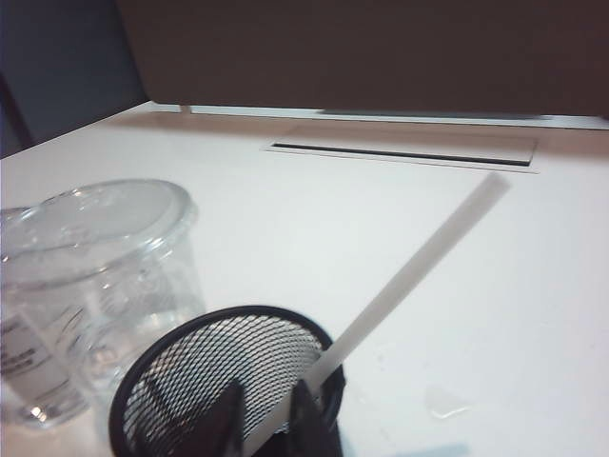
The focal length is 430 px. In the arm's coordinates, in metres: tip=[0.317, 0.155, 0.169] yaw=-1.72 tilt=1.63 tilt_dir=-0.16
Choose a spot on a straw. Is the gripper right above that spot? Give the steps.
Straw: at (419, 263)
Where the gripper would land: below the image
Error right in the image ≈ 0.086 m
Error up in the image ≈ 0.253 m
Image right, in the arm's axes = (cos(yaw), sin(yaw)) = (cos(-1.72), sin(-1.72)) = (-0.149, -0.989)
Image up, in the arm's axes = (-sin(yaw), cos(yaw)) = (0.989, -0.149)
Move = error right · image right + error up · image up = 0.086 · (-0.149, -0.989) + 0.253 · (0.989, -0.149) = (0.237, -0.123) m
Goal = tip + move = (0.317, 0.155) + (0.237, -0.123) = (0.554, 0.032) m
Distance to move = √(0.237² + (-0.123)²) = 0.267 m
Lined up (within 0.02 m)? 0.267 ≥ 0.02, so no
